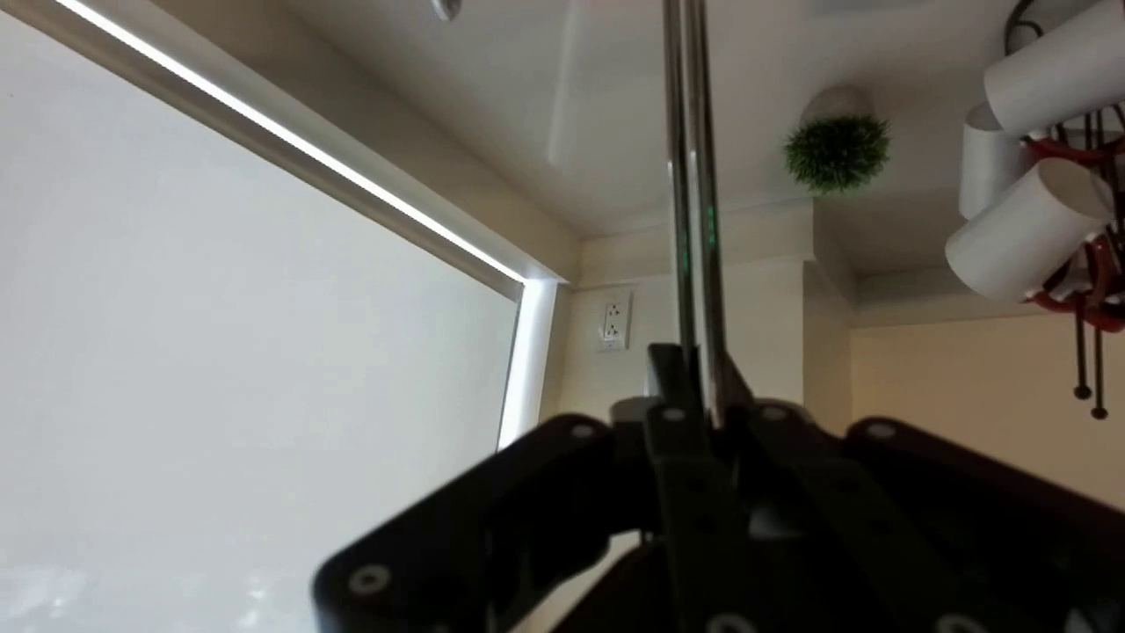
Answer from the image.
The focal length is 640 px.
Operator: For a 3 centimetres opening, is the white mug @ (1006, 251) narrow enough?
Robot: No
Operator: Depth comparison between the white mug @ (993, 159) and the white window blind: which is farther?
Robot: The white window blind
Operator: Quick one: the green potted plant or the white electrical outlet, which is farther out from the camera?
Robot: The white electrical outlet
